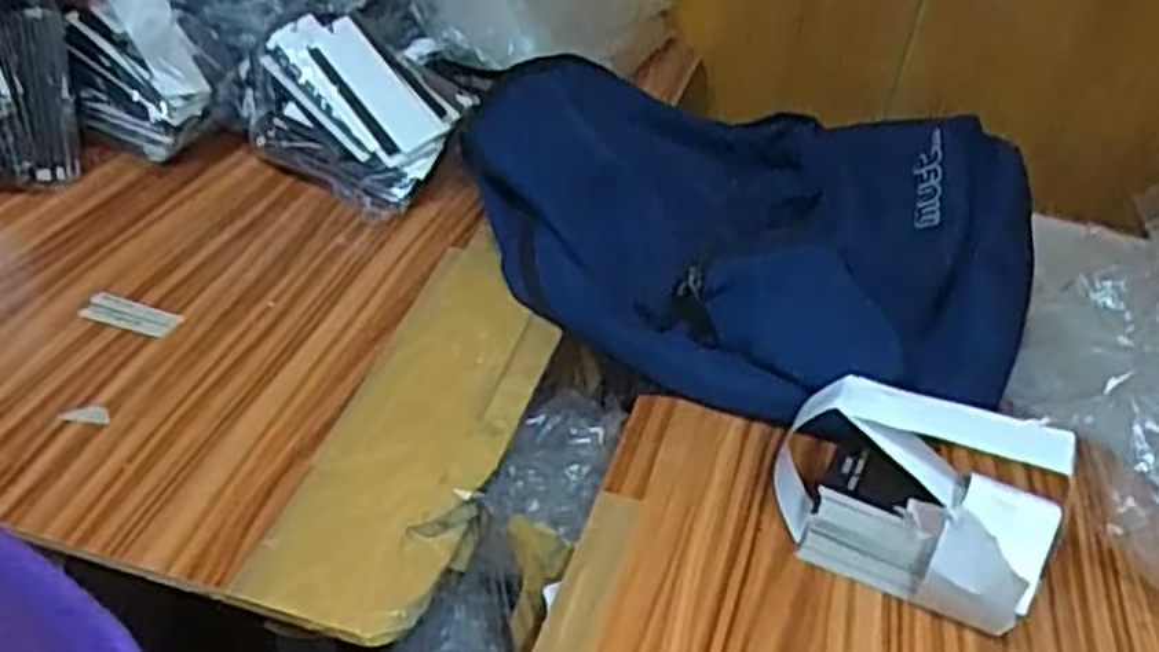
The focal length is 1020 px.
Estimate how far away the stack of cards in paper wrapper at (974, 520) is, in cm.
51.9
